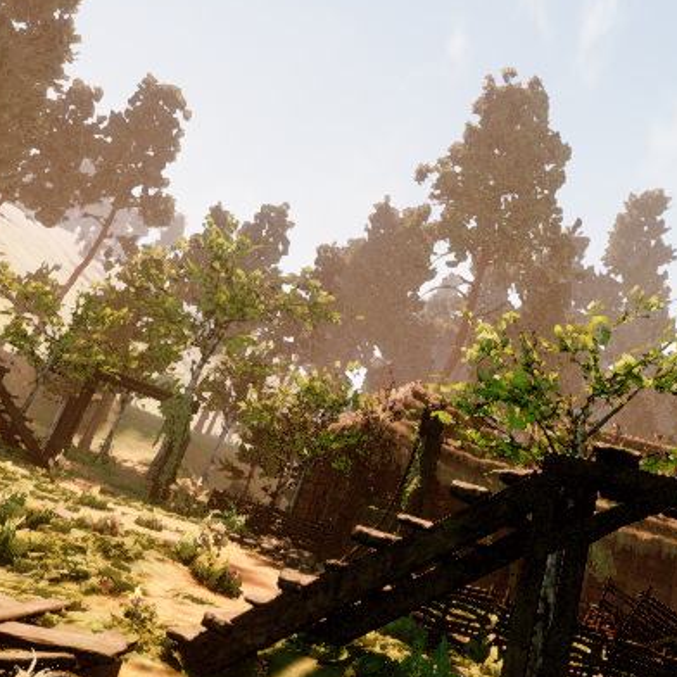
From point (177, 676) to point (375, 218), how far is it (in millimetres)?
68892

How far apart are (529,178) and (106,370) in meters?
51.4

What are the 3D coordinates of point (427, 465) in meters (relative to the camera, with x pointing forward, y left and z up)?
(9.29, -1.54, -2.15)

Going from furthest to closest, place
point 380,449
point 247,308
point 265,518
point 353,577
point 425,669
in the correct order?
point 247,308
point 380,449
point 265,518
point 425,669
point 353,577

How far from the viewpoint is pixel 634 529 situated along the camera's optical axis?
1831 centimetres

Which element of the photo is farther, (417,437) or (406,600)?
(417,437)

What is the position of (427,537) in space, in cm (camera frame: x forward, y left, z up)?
(376, -62, -137)

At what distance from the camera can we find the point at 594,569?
60.0 feet

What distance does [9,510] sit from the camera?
704cm

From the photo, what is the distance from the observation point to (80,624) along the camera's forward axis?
15.0 feet

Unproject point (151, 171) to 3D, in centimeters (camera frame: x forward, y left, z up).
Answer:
(5400, 1773, 1594)

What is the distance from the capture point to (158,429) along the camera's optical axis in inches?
1762

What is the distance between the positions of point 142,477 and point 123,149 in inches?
1478

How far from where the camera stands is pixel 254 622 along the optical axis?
412 centimetres

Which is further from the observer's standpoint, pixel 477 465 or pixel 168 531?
pixel 477 465

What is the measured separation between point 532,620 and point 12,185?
52185mm

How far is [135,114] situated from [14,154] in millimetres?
12787

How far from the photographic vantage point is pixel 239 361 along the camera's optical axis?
4375 cm

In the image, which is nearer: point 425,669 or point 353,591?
point 353,591

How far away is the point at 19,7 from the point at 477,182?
45.2 meters

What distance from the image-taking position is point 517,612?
10.8 feet

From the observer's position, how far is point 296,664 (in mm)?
4749

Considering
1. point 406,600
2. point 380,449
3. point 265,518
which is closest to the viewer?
point 406,600
